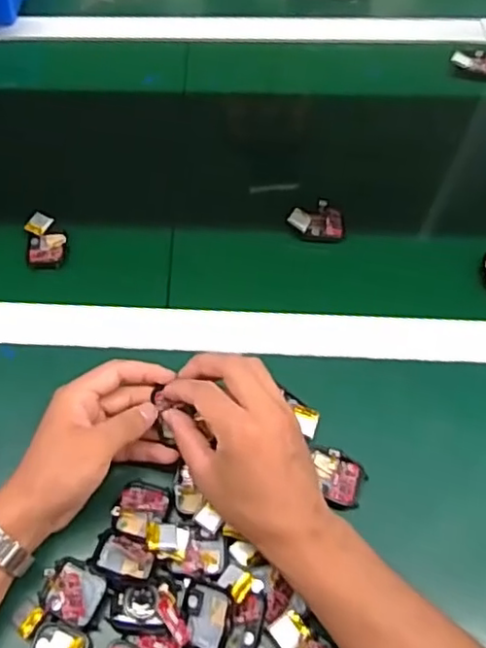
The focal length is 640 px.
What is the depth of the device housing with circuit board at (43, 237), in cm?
61.2
